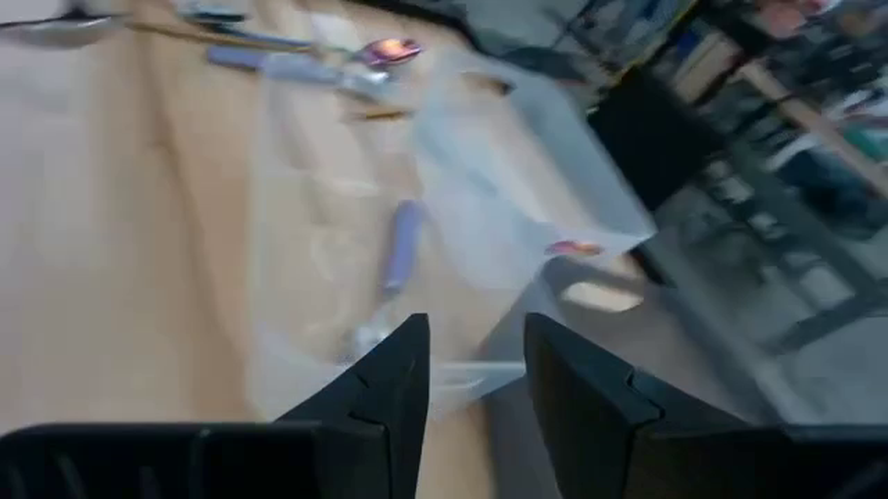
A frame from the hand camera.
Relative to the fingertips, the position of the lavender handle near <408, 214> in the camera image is higher.
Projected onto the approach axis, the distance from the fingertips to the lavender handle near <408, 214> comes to 23 cm.
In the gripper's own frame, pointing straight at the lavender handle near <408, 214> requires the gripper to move down.
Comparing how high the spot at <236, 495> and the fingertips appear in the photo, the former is lower.
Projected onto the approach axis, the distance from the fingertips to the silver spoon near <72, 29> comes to 24 cm.
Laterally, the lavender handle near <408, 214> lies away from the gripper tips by 4 cm to the left.
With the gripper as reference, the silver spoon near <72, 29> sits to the left.
